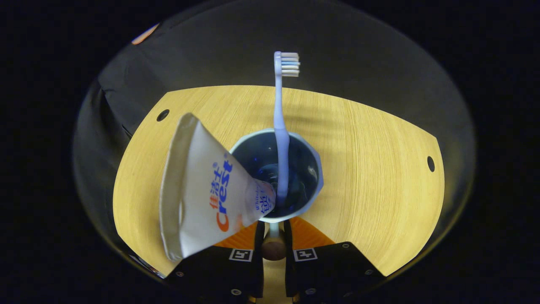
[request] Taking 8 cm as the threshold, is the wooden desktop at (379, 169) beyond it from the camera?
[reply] Yes
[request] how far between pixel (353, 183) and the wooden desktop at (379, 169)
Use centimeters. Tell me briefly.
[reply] Pixel (353, 183) and the wooden desktop at (379, 169) sit about 7.3 cm from each other.
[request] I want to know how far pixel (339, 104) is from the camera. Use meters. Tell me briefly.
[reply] In camera coordinates, pixel (339, 104) has a depth of 0.268 m.
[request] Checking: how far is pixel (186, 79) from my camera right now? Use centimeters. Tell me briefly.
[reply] In camera coordinates, pixel (186, 79) has a depth of 29.5 cm.
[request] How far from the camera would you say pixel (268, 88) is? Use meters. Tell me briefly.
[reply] Pixel (268, 88) appears at a camera distance of 0.304 m.
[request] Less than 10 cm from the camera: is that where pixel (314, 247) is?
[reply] Yes
